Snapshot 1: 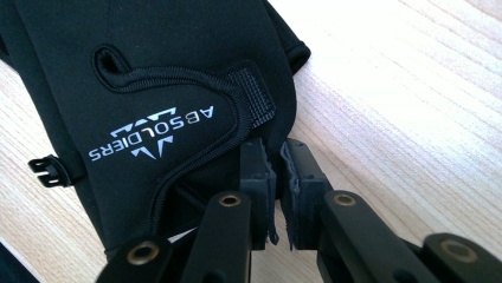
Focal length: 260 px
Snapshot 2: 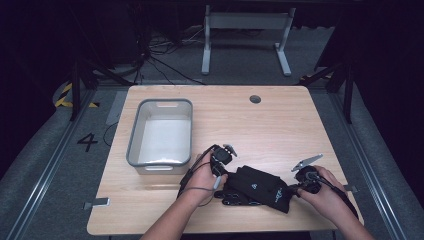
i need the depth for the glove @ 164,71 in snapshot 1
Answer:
3.2in
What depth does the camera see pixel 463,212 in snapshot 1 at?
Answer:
4.1in
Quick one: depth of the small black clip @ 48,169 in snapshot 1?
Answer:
3.4in
